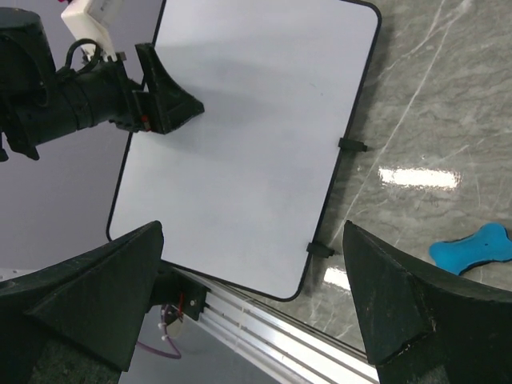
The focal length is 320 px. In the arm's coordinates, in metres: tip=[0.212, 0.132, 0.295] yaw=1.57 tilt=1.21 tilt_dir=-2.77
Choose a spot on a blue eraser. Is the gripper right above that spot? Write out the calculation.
Blue eraser: pixel (488, 246)
Where the gripper would land: (437, 239)
Gap right in the image: about 0.051 m
Gap up in the image: about -0.007 m
Image right, in the arm's axes = (cos(yaw), sin(yaw)) = (cos(1.57), sin(1.57)) = (0.001, 1.000)
Image up, in the arm's axes = (-sin(yaw), cos(yaw)) = (-1.000, 0.001)
Move = gap right * image right + gap up * image up = 0.051 * (0.001, 1.000) + (-0.007) * (-1.000, 0.001) = (0.007, 0.051) m
New position = tip + move = (0.212, 0.132) + (0.007, 0.051) = (0.219, 0.183) m
Length of the move = sqrt(0.007^2 + 0.051^2) = 0.051 m
Lined up (within 0.02 m)? 0.051 >= 0.02, so no
